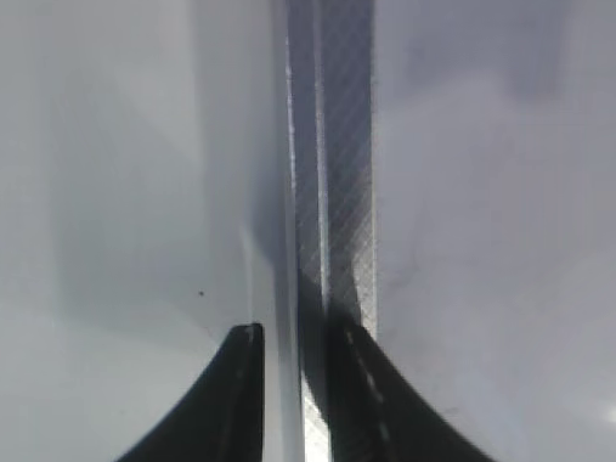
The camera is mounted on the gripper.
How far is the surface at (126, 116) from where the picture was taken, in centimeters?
Its depth is about 11.6 centimeters.

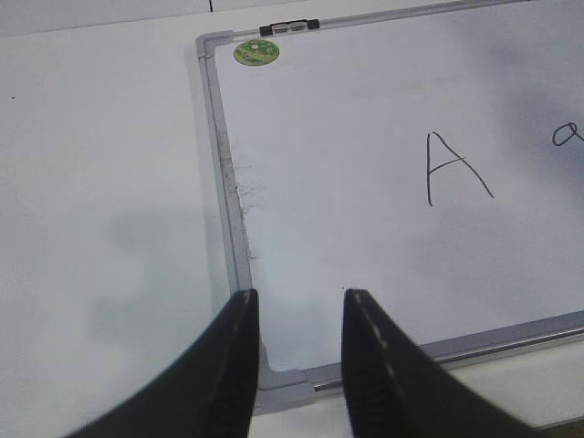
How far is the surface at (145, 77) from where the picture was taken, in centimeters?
Its depth is about 53.4 centimeters.

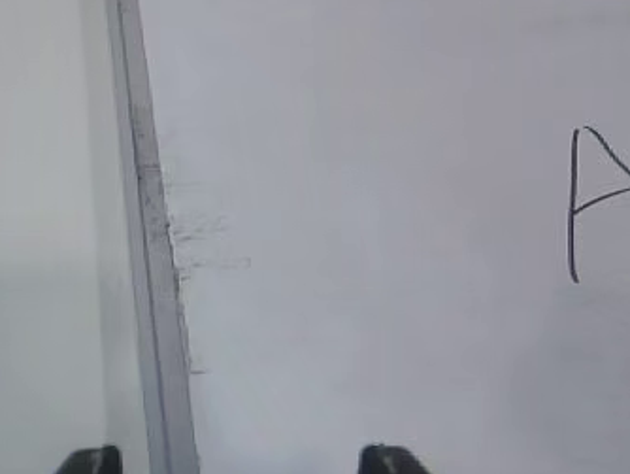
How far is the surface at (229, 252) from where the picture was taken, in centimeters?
Its depth is about 40.1 centimeters.

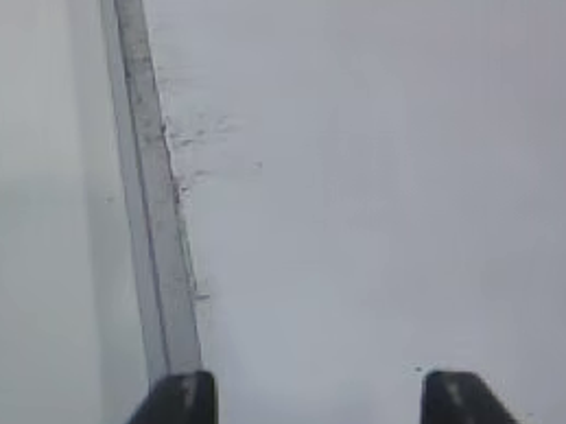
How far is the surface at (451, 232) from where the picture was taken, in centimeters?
Its depth is about 37.8 centimeters.

